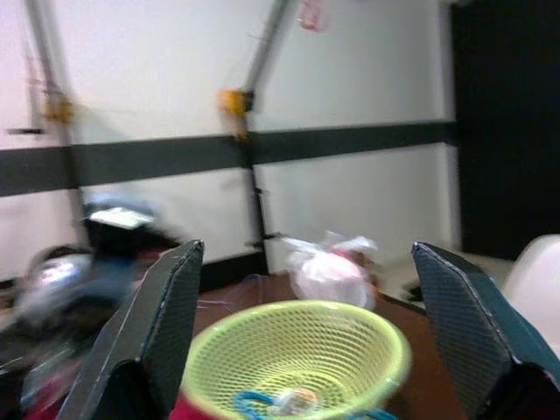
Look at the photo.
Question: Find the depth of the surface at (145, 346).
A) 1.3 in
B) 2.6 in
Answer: B

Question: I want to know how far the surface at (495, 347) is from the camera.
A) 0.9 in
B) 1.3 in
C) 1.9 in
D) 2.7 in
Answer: D

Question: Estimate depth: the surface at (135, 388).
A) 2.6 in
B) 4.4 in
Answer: A

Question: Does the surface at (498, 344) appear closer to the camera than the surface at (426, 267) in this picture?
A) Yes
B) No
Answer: A

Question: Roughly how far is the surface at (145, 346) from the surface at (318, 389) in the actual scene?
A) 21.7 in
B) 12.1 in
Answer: A

